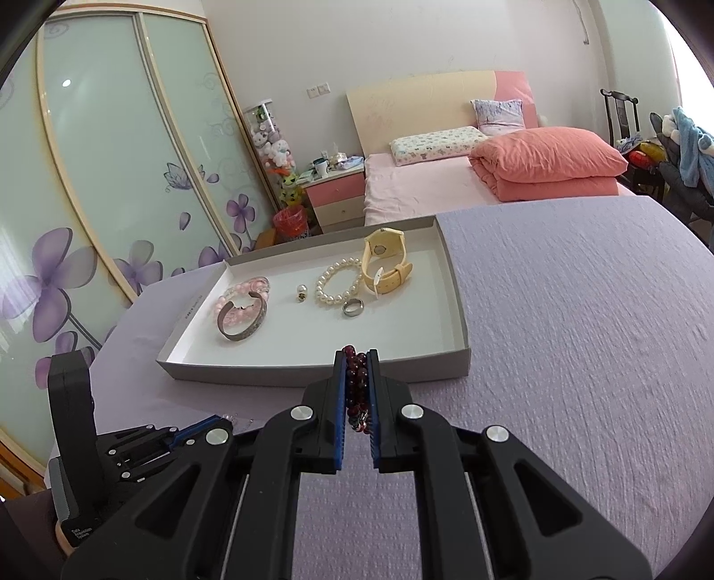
Calculate the distance from the spot at pixel 491,187 to the spot at pixel 442,449. I need it in m. A rough figure will do.
1.27 meters

Calculate the distance from the spot at pixel 156,197 to the spot at pixel 500,399. I need it in m. A rough figure will do.
1.53 meters

Calculate the distance from the spot at pixel 366,233 to the spot at pixel 355,503. I need it in m. A rough figure will do.
0.30 meters

